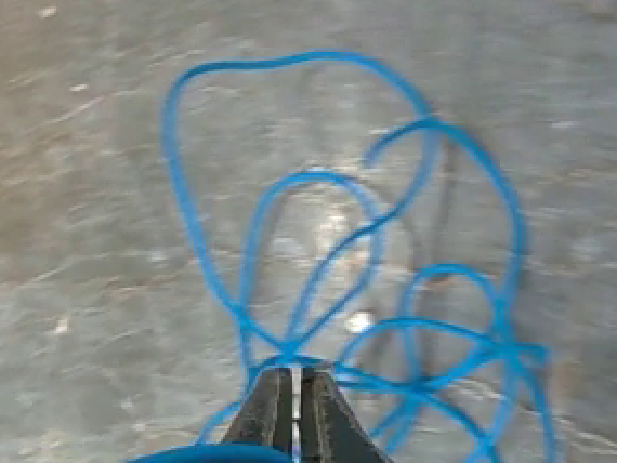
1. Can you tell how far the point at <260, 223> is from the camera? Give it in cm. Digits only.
23.6
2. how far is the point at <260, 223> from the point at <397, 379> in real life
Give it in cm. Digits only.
5.7
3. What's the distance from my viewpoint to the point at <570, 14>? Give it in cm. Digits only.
20.5
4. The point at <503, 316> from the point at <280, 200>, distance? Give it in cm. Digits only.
6.8
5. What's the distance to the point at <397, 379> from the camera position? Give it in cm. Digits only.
22.2
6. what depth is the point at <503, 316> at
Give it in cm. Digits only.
21.2
